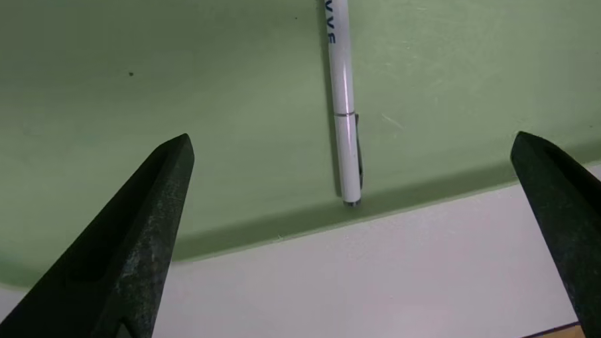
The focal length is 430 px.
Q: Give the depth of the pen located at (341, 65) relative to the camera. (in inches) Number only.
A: 6.9
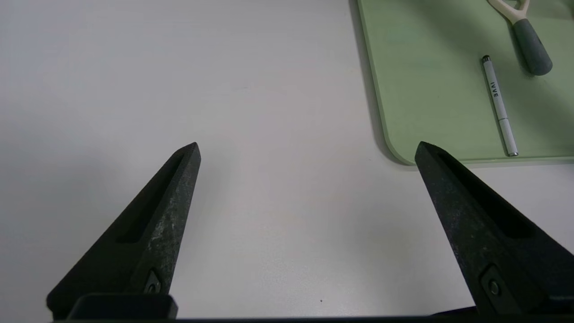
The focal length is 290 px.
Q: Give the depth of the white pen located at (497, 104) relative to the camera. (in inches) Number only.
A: 14.0
